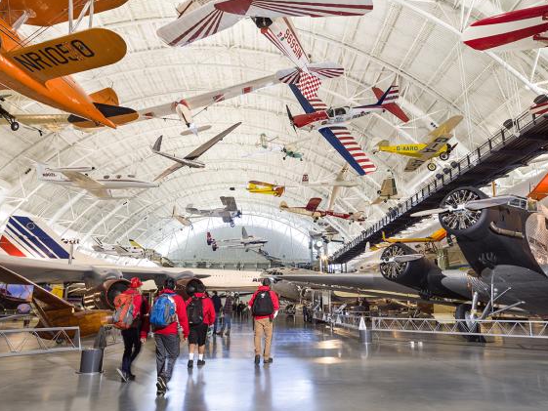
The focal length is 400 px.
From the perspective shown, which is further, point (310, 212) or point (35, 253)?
point (310, 212)

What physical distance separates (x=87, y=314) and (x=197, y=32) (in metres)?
8.27

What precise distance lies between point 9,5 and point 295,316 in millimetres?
30163

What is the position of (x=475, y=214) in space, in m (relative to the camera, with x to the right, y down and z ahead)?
(5.71, 0.23, 11.53)

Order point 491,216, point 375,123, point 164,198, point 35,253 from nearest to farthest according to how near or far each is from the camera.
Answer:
point 491,216, point 35,253, point 375,123, point 164,198

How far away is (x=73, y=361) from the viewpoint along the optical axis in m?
8.61

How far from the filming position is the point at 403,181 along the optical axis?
3588cm

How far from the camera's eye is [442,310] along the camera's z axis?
93.2 feet

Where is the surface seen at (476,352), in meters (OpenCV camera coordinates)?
(5.05, 3.67, 10.33)

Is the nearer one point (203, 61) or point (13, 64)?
point (13, 64)

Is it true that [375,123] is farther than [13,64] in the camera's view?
Yes

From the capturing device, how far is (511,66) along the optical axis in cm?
1867

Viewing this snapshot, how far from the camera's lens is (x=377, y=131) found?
32182mm

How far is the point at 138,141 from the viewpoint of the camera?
39238 mm

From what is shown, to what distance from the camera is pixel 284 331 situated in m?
18.6

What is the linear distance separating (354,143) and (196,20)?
41.0 feet

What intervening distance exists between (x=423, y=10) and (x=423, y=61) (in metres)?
5.36

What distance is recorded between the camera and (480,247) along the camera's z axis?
1148 centimetres

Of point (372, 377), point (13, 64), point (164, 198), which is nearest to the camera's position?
point (372, 377)

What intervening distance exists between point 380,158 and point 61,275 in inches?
1120

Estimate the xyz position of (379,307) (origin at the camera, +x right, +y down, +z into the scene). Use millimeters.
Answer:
(8547, 8208, 33204)

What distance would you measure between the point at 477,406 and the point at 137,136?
3781 cm

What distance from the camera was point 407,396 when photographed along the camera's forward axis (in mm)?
5359
